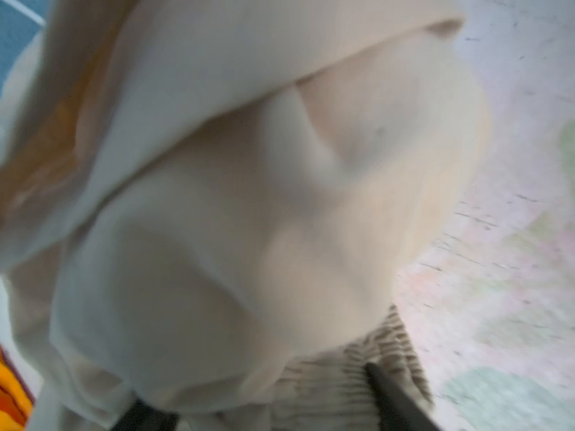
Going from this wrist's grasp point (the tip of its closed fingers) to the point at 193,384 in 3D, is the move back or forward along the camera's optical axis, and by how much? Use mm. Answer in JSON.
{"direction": "back", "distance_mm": 29}

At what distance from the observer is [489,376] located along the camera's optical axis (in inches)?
4.81

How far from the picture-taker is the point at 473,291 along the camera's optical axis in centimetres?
12.7

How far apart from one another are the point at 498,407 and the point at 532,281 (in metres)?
0.060

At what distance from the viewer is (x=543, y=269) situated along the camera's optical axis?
0.121 metres

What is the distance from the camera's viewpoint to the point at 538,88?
0.128 m

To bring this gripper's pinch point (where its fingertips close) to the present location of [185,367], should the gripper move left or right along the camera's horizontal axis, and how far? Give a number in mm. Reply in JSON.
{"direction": "left", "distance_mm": 20}

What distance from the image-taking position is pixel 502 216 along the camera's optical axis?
127 mm

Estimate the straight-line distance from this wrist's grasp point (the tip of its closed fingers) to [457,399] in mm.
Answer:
105

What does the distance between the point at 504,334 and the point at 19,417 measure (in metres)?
0.445

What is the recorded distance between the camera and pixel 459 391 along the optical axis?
0.410 feet

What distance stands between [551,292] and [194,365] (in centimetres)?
15.8

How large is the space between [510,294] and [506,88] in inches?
3.69

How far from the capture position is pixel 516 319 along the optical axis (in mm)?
121

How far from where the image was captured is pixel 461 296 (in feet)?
0.421

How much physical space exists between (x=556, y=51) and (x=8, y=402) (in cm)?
52.8

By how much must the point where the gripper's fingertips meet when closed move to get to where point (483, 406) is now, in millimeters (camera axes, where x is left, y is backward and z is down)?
(-105, -32, 32)

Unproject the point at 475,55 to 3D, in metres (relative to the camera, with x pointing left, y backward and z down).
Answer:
(-0.095, -0.136, -0.075)

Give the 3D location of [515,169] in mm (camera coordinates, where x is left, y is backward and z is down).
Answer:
(-110, -127, -20)

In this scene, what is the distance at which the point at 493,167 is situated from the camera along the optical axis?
0.425 ft

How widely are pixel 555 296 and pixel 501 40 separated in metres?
0.118

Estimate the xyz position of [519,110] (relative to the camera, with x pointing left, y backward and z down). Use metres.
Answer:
(-0.111, -0.129, -0.047)
